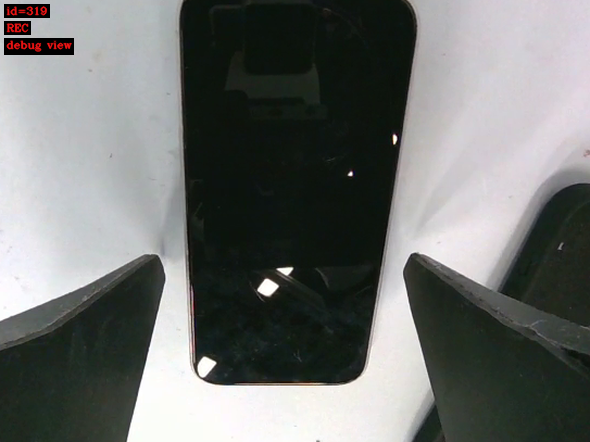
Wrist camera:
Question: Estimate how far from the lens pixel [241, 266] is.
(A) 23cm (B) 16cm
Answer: B

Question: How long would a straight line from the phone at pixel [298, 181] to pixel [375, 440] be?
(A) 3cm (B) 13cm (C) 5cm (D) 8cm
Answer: B

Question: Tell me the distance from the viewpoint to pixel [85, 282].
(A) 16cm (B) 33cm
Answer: A

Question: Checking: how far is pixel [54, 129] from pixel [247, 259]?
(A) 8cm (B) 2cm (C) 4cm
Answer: A

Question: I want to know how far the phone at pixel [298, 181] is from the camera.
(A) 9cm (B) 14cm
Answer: B

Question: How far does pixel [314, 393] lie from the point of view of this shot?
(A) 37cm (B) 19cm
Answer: B

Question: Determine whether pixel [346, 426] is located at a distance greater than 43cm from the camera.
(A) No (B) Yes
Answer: A

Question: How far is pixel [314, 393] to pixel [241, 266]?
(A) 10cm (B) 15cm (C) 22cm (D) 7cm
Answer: D

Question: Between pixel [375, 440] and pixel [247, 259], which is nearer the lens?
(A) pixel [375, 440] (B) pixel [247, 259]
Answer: B

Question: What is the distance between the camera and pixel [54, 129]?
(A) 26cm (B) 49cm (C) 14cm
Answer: C

